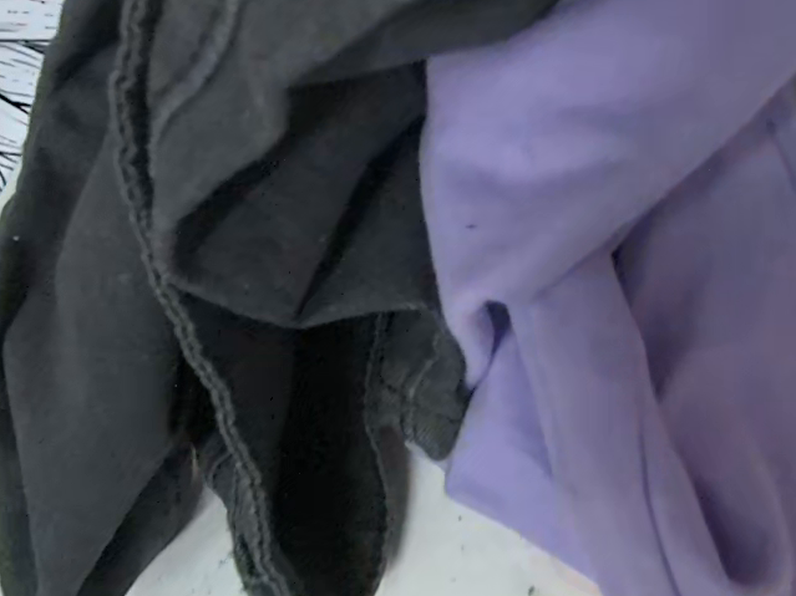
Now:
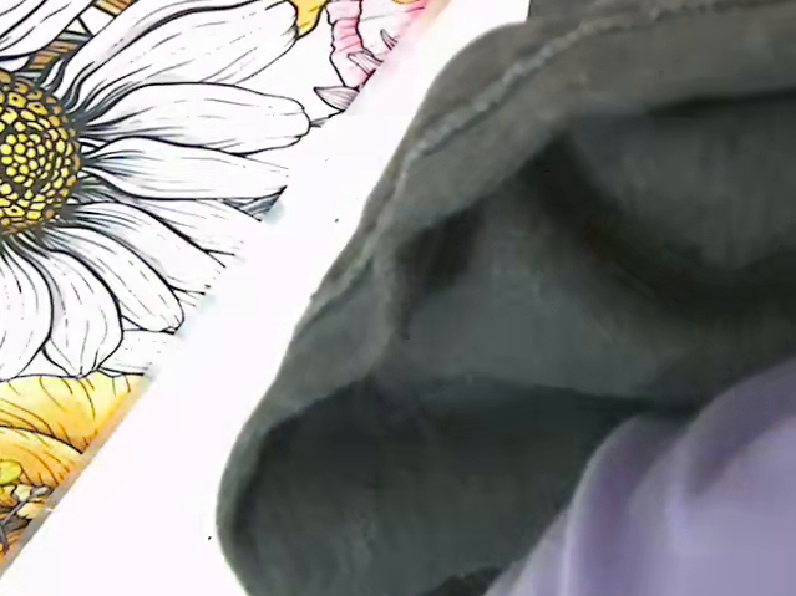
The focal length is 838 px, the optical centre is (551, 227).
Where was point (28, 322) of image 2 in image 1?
out of view
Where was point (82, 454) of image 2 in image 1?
out of view
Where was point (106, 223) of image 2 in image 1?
out of view
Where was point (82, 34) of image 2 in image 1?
out of view
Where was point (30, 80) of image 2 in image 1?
out of view
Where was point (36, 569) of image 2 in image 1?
out of view
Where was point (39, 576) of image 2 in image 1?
out of view
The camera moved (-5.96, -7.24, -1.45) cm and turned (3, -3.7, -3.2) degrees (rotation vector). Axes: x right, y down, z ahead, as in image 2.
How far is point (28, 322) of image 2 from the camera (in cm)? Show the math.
In image 1: out of view, so can't triangulate
Estimated depth ≈ 51.4 cm
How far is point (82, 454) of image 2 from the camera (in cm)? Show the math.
In image 1: out of view, so can't triangulate
Estimated depth ≈ 61.5 cm
